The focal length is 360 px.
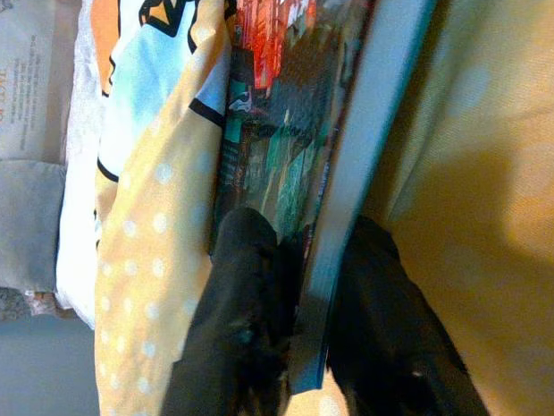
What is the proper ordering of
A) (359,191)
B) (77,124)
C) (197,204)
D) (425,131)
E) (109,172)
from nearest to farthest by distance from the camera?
1. (359,191)
2. (425,131)
3. (197,204)
4. (109,172)
5. (77,124)

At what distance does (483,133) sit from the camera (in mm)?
82

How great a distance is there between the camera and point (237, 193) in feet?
0.61

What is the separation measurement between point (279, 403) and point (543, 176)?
0.07 meters

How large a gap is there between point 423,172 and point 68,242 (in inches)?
42.61

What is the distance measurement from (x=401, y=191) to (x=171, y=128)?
5.58 inches

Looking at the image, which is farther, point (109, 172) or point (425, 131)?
point (109, 172)

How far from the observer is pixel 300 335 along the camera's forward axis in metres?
0.07

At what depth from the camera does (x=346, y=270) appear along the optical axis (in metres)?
0.07

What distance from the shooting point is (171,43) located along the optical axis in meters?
0.23

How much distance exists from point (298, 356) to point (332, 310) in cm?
1.2

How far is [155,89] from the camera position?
226mm

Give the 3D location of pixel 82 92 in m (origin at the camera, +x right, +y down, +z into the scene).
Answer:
(-0.567, -0.336, 1.046)

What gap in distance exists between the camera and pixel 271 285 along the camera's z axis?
2.50 inches

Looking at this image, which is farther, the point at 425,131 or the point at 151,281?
the point at 151,281

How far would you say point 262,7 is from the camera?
0.558 feet

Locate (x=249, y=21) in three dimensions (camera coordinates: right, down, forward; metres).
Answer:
(-0.014, -0.096, 0.184)

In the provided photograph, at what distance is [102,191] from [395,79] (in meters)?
0.25

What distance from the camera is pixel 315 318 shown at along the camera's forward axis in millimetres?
71

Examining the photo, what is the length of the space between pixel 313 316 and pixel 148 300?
0.17m

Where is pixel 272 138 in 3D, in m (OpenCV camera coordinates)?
(-0.002, -0.029, 0.149)

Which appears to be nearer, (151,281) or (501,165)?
(501,165)

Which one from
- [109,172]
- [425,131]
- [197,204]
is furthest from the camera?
[109,172]
